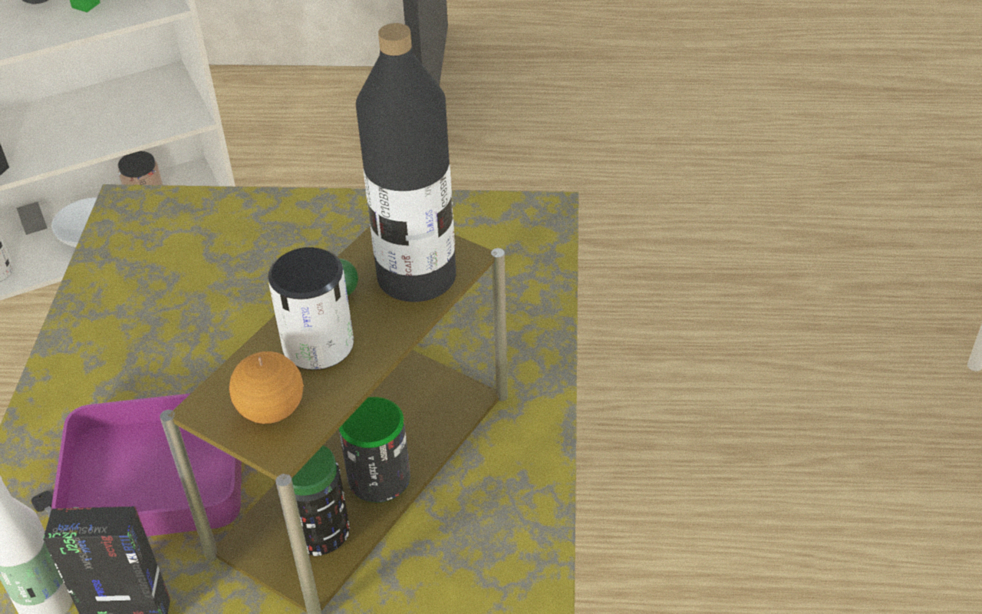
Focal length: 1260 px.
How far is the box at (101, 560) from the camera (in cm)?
124.8
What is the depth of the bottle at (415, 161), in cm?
126.0
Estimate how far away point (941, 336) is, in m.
2.521
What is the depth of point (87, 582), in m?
1.298
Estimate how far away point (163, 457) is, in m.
1.528
